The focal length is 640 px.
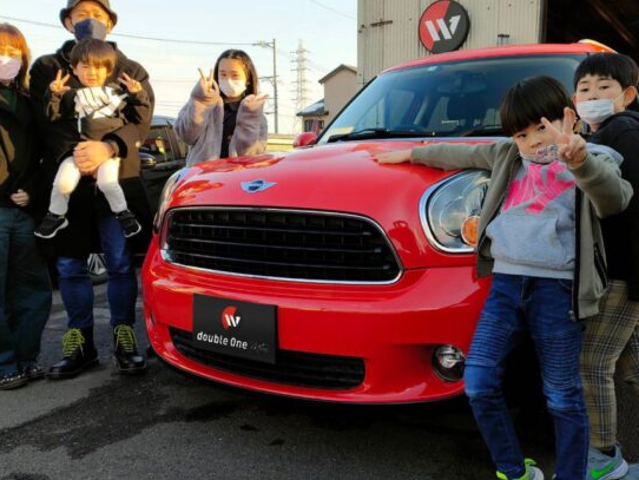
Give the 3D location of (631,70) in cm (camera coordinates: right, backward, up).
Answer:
(97, -193, 53)

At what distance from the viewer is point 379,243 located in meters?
2.02

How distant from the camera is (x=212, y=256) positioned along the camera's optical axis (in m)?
2.41

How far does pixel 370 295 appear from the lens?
1.99 metres

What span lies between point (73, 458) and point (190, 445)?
41 centimetres

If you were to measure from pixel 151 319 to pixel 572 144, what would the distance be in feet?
6.14

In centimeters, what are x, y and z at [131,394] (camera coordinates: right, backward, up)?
(-86, -298, -71)

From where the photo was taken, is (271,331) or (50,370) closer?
(271,331)

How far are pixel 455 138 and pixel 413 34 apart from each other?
9539 mm

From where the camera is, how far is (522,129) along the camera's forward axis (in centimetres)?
172

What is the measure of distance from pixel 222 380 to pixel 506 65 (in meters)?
2.07

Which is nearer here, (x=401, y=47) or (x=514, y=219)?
(x=514, y=219)

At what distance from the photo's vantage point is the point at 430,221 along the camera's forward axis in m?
2.00

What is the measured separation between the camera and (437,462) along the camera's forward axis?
219cm

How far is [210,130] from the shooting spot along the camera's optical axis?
11.7ft

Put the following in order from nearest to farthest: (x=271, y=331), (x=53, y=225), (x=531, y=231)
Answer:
(x=531, y=231), (x=271, y=331), (x=53, y=225)

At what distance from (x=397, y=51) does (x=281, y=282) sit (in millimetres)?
10278

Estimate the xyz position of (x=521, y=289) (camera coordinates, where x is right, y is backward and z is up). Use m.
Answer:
(0.57, -1.75, -0.14)

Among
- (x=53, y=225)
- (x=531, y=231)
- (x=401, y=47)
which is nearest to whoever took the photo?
(x=531, y=231)

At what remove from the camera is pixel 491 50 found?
3.38 m

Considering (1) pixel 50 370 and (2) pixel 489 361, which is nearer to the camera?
(2) pixel 489 361

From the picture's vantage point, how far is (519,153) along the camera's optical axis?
71.9 inches

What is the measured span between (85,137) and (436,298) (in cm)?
201
